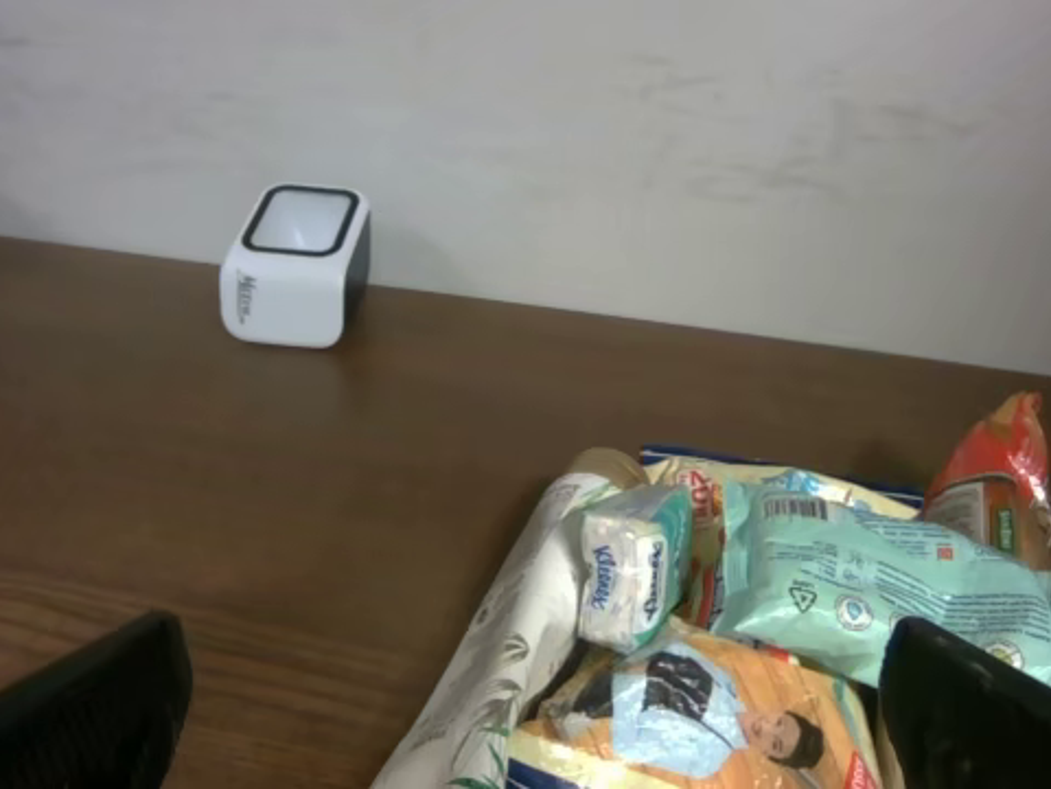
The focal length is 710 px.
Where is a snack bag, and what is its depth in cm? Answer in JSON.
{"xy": [701, 713], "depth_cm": 23.7}
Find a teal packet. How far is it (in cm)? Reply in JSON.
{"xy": [837, 568], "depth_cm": 25.1}
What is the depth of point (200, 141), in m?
0.611
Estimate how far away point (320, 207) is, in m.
0.557
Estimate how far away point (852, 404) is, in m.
0.528
